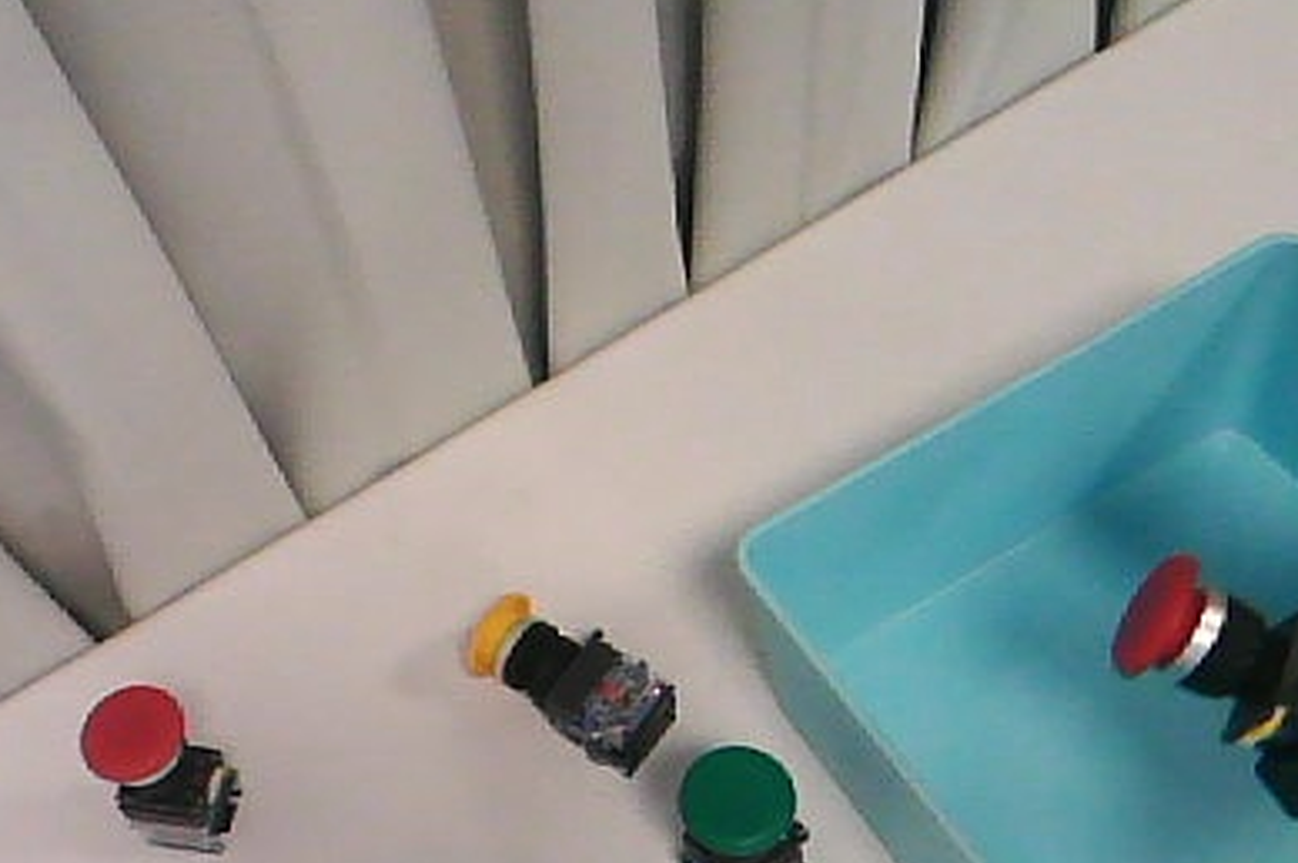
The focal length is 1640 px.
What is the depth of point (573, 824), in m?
0.62
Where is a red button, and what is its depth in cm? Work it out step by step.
Pixel: (138, 724)
Endpoints: (81, 735), (185, 735)
Size in the image = 185 - 81 = 104 px
True size ≈ 3.7 cm
Depth = focal length × true size / size in the image = 1640 × 3.7 / 104 = 58.3 cm
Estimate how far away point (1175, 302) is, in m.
0.57
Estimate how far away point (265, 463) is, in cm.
67.0
